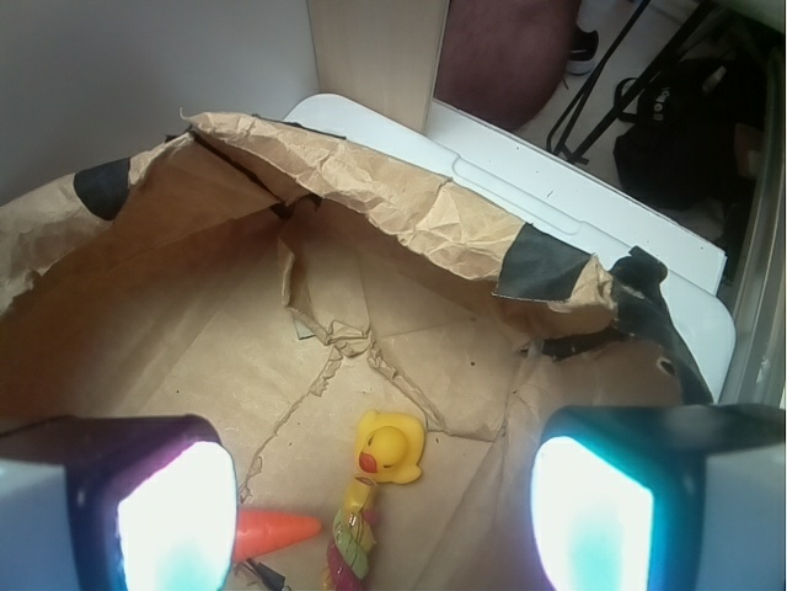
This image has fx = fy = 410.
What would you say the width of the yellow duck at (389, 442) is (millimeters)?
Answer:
Something like 31 mm.
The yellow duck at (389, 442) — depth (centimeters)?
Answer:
17.5 cm or so.
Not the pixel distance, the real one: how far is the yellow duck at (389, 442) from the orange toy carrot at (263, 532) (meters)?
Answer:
I get 0.063 m.
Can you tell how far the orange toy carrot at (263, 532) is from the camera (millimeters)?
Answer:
Around 162 mm.
